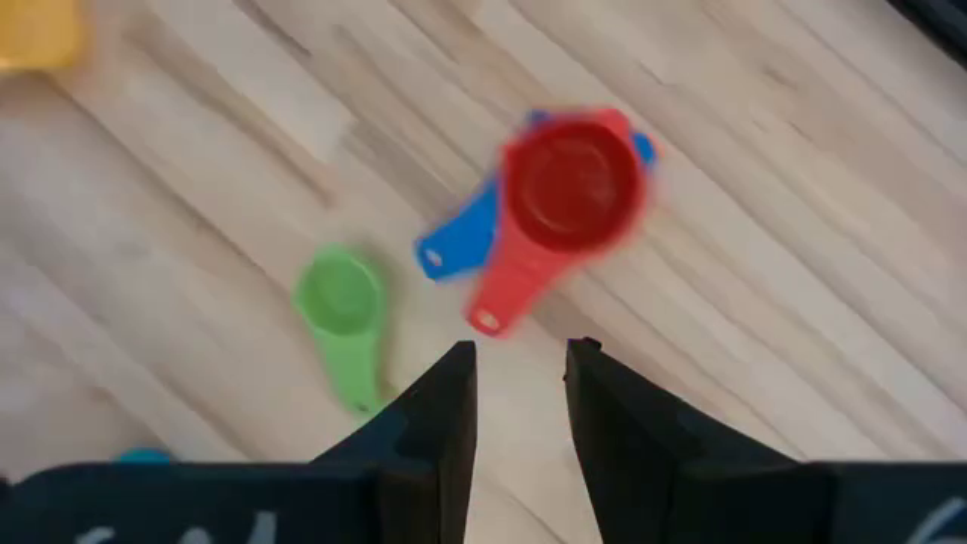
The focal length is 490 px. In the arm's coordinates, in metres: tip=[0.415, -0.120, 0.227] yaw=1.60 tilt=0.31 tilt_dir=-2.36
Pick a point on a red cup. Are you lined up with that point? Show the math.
Red cup: at (571, 176)
Where the gripper would land: (563, 270)
Offset right in the picture ≈ 0.004 m
Offset up in the picture ≈ 0.052 m
Picture right, in the arm's axes = (cos(yaw), sin(yaw)) = (cos(1.60), sin(1.60)) = (-0.029, 1.000)
Picture up, in the arm's axes = (-sin(yaw), cos(yaw)) = (-1.000, -0.029)
Move = offset right * picture right + offset up * picture up = 0.004 * (-0.029, 1.000) + 0.052 * (-1.000, -0.029) = (-0.052, 0.002) m
Target = tip + move = (0.415, -0.120) + (-0.052, 0.002) = (0.363, -0.118) m
Length of the move = sqrt((-0.052)^2 + 0.002^2) = 0.052 m
Lined up (within 0.02 m)? 0.052 >= 0.02, so no
